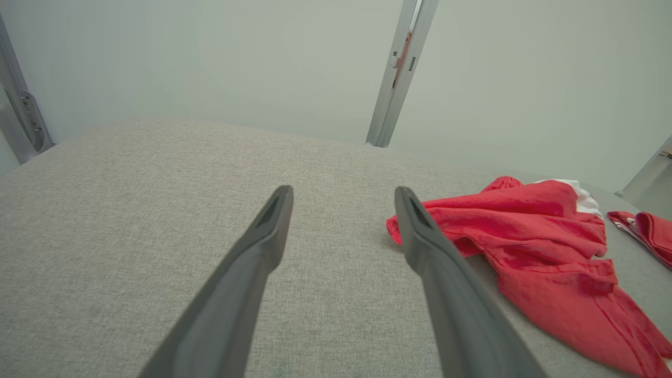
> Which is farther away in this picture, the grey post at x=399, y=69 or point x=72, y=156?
the grey post at x=399, y=69
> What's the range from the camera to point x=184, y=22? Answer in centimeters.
approx. 60.3 centimeters
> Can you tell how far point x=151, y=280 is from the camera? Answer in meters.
approx. 0.192 meters
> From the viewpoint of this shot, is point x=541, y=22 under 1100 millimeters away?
yes
